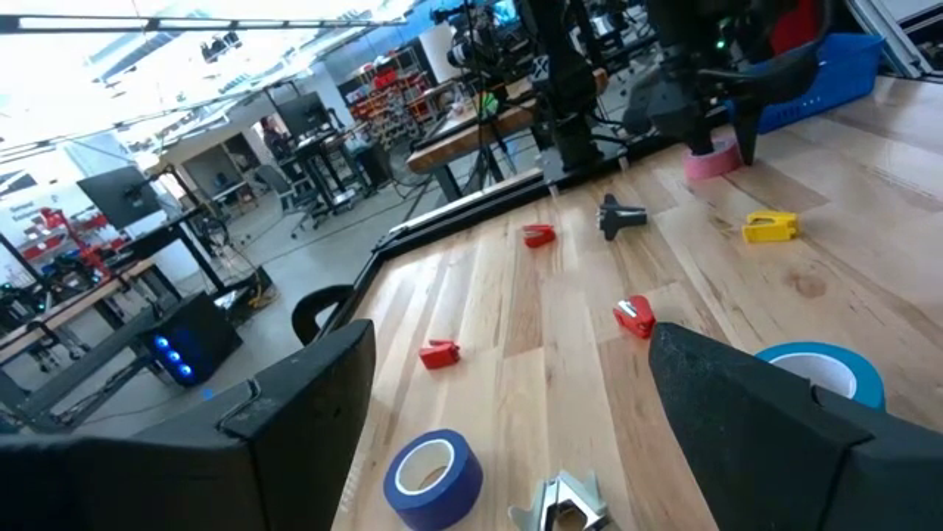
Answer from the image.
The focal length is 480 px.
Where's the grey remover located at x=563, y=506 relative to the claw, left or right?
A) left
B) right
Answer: B) right
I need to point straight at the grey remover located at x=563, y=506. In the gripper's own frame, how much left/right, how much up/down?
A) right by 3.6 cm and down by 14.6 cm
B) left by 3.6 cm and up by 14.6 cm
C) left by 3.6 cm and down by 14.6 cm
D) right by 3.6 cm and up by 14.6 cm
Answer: A) right by 3.6 cm and down by 14.6 cm
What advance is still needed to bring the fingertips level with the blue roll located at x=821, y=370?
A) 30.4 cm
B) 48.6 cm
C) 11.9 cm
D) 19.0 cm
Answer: C) 11.9 cm
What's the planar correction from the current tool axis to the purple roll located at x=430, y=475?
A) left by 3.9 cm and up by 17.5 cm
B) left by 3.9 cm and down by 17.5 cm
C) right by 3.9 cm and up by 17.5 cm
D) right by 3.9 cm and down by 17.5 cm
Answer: B) left by 3.9 cm and down by 17.5 cm
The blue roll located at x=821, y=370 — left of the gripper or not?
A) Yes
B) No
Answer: B) No
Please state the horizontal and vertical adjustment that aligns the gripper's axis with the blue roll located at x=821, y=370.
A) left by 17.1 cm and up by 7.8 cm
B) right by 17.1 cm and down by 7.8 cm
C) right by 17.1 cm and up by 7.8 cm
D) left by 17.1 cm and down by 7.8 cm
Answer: B) right by 17.1 cm and down by 7.8 cm
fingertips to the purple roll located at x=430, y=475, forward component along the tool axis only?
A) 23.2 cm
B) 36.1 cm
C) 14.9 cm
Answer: C) 14.9 cm
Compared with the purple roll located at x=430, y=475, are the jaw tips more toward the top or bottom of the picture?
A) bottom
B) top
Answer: B) top
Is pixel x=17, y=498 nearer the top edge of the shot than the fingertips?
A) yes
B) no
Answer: B) no
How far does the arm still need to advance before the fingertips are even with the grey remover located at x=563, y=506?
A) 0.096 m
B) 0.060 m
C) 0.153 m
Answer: A) 0.096 m
